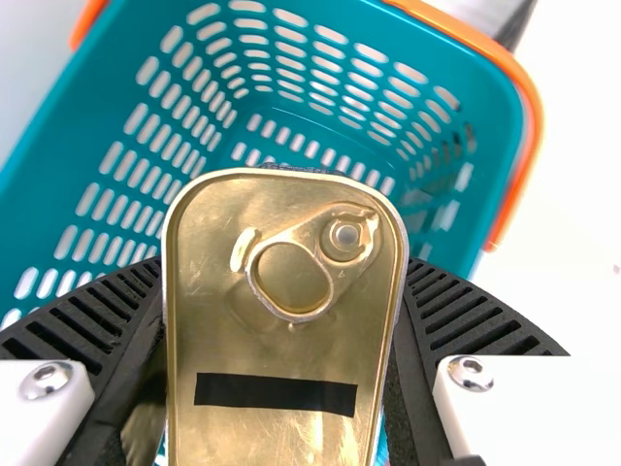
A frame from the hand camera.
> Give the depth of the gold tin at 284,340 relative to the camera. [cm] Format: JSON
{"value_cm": 9.4}
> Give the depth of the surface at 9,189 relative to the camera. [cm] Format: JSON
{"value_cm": 20.8}
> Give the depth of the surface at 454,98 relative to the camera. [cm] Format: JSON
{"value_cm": 27.8}
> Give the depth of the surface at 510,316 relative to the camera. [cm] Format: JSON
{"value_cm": 8.4}
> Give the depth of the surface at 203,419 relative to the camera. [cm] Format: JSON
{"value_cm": 9.6}
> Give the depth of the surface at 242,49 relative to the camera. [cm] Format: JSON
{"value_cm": 33.7}
